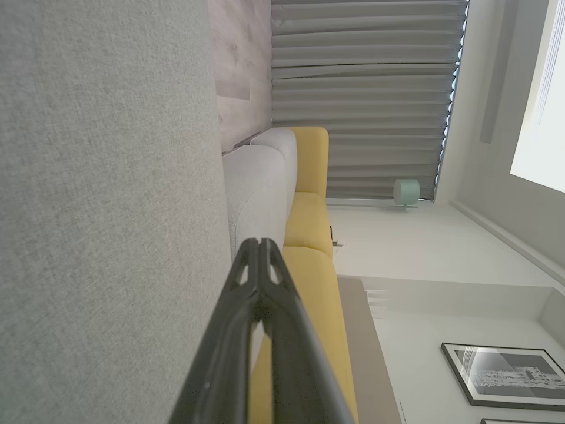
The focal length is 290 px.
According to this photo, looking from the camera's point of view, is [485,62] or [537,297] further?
[485,62]

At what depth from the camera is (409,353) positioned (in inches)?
67.22

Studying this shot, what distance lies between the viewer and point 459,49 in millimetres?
3130

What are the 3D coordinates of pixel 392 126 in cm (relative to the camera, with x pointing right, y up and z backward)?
(124.6, 96.5, -342.1)

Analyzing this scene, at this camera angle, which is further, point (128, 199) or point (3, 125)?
point (128, 199)

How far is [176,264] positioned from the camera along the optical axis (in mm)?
222

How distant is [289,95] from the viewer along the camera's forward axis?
132.75 inches

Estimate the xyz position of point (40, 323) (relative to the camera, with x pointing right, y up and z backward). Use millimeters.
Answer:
(-100, -46, -107)

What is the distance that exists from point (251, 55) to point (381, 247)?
71.79 inches

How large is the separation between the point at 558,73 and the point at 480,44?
919 mm

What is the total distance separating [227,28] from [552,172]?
8.596 ft

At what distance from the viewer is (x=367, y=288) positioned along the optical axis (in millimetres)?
2029

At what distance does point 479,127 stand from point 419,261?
193.1cm

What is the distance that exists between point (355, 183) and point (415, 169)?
700 mm

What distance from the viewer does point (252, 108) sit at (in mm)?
2289

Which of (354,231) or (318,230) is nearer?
(318,230)

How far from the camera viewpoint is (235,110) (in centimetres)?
178.2

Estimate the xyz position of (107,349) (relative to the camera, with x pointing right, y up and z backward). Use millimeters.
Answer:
(-95, -75, -145)

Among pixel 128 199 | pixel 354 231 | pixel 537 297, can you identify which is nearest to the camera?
pixel 128 199

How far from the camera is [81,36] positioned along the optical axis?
0.13m

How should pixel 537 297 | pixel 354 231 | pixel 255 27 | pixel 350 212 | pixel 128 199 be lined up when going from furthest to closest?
1. pixel 350 212
2. pixel 354 231
3. pixel 255 27
4. pixel 537 297
5. pixel 128 199

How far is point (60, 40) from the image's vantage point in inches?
4.57

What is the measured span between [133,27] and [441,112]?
12.455 ft
